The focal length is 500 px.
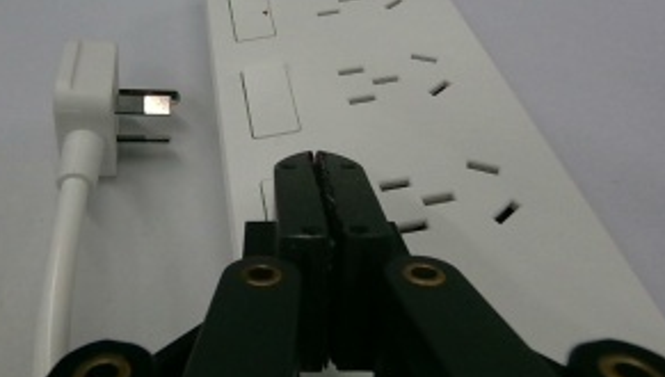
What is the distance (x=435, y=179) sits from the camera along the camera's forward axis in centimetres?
12.8

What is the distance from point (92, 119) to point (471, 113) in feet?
0.347

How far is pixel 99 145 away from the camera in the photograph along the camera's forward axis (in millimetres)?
135

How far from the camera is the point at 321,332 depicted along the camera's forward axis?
3.07 inches

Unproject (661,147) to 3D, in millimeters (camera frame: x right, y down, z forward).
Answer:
(102, -13, 168)

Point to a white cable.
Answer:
[62,254]

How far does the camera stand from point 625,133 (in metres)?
0.172

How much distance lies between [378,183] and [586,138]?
84 mm

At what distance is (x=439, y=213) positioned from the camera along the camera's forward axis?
0.401 ft

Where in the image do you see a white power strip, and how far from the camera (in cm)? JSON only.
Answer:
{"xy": [380, 83], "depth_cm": 14.9}

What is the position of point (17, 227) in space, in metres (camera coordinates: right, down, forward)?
(-0.099, 0.012, 0.145)

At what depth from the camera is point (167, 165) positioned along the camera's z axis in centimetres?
16.0

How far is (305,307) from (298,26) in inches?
4.51

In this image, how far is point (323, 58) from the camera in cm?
15.5

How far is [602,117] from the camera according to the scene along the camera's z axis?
176 mm

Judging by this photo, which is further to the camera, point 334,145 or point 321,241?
point 334,145

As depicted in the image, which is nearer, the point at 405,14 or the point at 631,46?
the point at 405,14

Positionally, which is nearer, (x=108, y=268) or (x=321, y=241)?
(x=321, y=241)

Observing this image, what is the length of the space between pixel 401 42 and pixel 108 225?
0.108 meters
